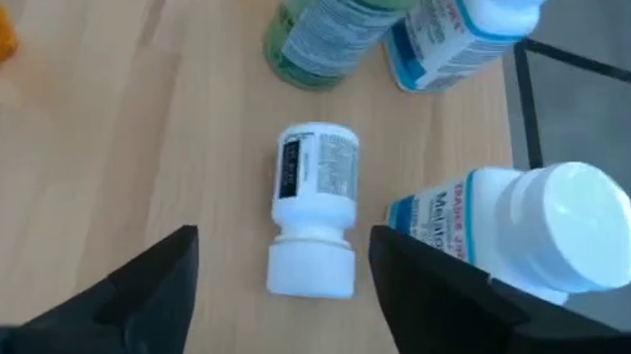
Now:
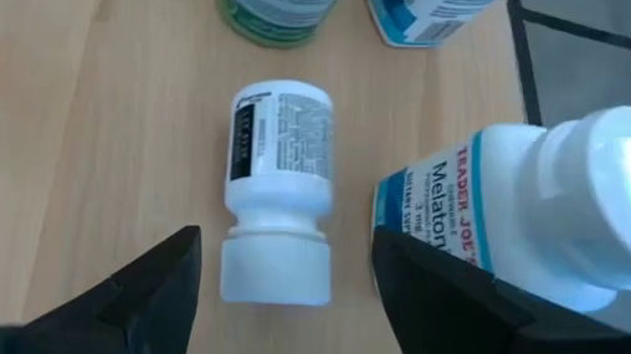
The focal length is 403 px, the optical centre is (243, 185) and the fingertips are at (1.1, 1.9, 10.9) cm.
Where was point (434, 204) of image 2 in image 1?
[435, 224]
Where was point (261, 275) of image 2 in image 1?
[300, 274]
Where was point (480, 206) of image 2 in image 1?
[470, 228]
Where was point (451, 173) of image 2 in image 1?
[449, 201]
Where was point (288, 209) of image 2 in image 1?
[323, 222]
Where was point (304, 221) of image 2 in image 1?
[334, 232]
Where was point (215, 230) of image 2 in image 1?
[262, 237]
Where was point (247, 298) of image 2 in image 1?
[289, 291]
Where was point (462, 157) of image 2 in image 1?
[458, 189]
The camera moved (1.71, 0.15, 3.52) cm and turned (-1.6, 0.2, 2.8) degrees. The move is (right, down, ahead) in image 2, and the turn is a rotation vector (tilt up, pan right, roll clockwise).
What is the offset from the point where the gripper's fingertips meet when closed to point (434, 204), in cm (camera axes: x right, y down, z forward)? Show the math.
In image 1: (435, 224)
Lens distortion: small
Without the rotation = (435, 224) rotated by (1.6, -0.2, -2.8) degrees = (434, 203)
Parallax in y = 203 - 204 = -1 px, too small to triangulate
Depth by eye ≈ 12.1 cm
Right of the camera = (x - centre x) · depth / focal length = (434 - 243) · 12.1 / 403 = 5.7 cm
Down from the camera = (y - centre y) · depth / focal length = (204 - 185) · 12.1 / 403 = 0.6 cm
From the fingertips = (right, down, depth) - fingertips = (5.7, 0.6, 12.1) - (1.1, 1.9, 10.9) = (4.6, -1.3, 1.2) cm
Would the fingertips close on that exact spot? no
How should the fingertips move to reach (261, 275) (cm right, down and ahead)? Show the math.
In image 1: (300, 274)
Lens distortion: small
Without the rotation = (300, 274) rotated by (1.6, -0.2, -2.8) degrees = (302, 259)
Parallax in x = 302 - 261 = 41 px
Pixels from centre = 302 - 243 = 59 px
Depth = (focal length · move right - pixels from centre · move ahead) / parallax = (403 · 1.71 - 59 · 3.52) / 41 = (689.13 - 207.68) / 41 = 481.45 / 41 = 11.7 cm
Right of the camera = (x - centre x) · depth / focal length = (261 - 243) · 11.7 / 403 = 0.5 cm
Down from the camera = (y - centre y) · depth / focal length = (275 - 185) · 11.7 / 403 = 2.6 cm
From the fingertips = (right, down, depth) - fingertips = (0.5, 2.6, 11.7) - (1.1, 1.9, 10.9) = (-0.6, 0.7, 0.8) cm
Would the fingertips close on that exact spot? maybe
